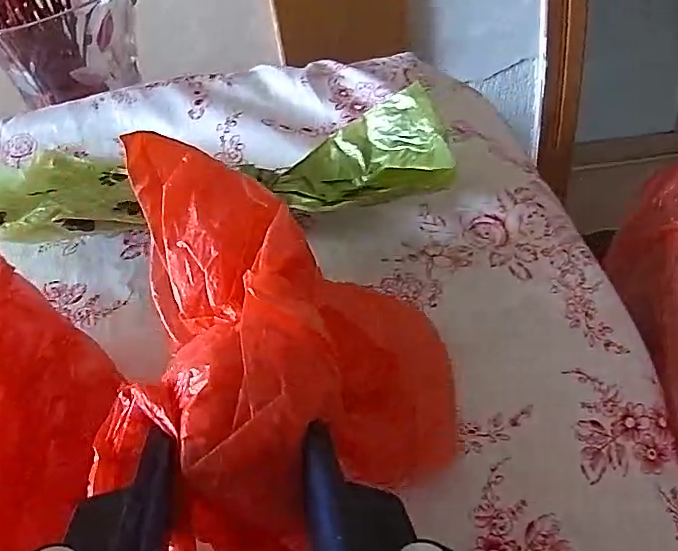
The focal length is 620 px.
1. Of the flowered tablecloth near (542, 290) and the surface at (667, 436), which has the smaller depth? It may not be in the frame, in which case answer skip.
I'd say the surface at (667, 436).
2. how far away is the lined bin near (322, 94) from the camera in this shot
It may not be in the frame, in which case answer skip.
skip
3. Does the photo show a green printed bag?
Yes.
4. Find the real distance, not the image one, between the surface at (359, 39) and the surface at (229, 470).
705 millimetres
